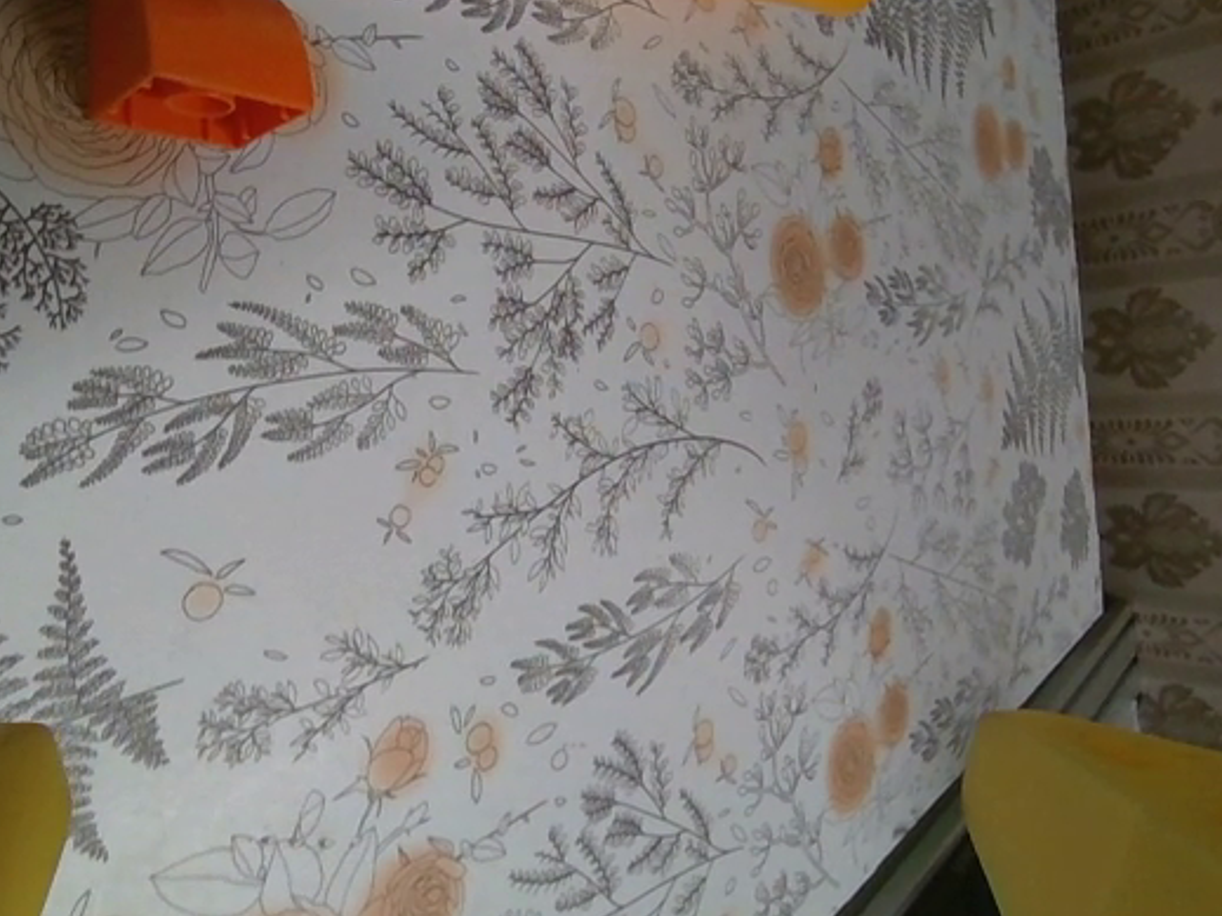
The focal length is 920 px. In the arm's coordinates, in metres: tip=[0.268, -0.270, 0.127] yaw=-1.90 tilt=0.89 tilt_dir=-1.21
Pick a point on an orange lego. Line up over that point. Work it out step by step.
Orange lego: pixel (196, 45)
Spot straight below the gripper: (109, 634)
Error right in the picture ≈ 0.001 m
Error up in the picture ≈ 0.105 m
Picture right, in the arm's axes = (cos(yaw), sin(yaw)) = (cos(-1.90), sin(-1.90)) = (-0.323, -0.946)
Picture up, in the arm's axes = (-sin(yaw), cos(yaw)) = (0.946, -0.323)
Move = error right * picture right + error up * picture up = 0.001 * (-0.323, -0.946) + 0.105 * (0.946, -0.323) = (0.099, -0.035) m
Target = tip + move = (0.268, -0.270) + (0.099, -0.035) = (0.367, -0.305) m
Length of the move = sqrt(0.099^2 + (-0.035)^2) = 0.105 m
Already lined up (within 0.02 m)? 0.105 >= 0.02, so no
